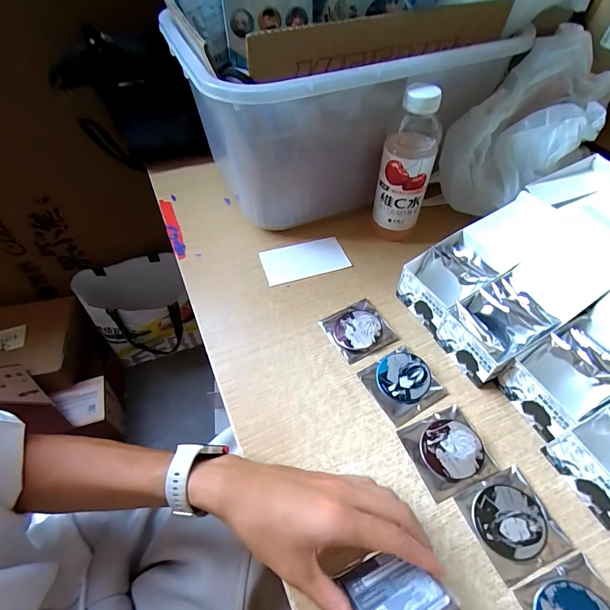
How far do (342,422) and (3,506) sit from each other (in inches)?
12.47

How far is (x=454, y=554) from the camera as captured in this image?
31.0cm

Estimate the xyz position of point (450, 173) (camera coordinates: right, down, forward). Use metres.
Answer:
(0.203, -0.183, 0.516)

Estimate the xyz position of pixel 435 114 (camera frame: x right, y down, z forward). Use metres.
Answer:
(0.142, -0.207, 0.402)

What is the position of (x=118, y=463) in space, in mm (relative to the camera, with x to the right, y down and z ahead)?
(-167, 142, 331)

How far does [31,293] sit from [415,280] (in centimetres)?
132.5

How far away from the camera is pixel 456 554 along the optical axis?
310 millimetres

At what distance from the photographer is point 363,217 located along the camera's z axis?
57.0 cm

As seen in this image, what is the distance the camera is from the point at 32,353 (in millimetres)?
1061

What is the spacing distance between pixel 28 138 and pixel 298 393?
3.400 feet

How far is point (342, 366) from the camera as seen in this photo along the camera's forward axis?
421 mm

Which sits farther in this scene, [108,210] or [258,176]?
[108,210]

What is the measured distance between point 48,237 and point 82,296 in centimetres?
22.1

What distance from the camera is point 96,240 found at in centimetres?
119.4

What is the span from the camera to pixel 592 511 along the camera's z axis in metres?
0.32

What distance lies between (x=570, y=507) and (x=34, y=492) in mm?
488

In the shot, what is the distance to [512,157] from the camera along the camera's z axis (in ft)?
1.51

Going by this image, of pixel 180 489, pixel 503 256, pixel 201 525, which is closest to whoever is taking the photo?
pixel 180 489

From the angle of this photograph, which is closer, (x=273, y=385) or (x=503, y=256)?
(x=273, y=385)

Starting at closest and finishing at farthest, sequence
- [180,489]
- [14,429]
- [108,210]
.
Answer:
[180,489]
[14,429]
[108,210]

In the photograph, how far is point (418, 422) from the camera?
379mm

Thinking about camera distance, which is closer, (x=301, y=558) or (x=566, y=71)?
(x=301, y=558)

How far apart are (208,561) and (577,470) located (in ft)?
1.17
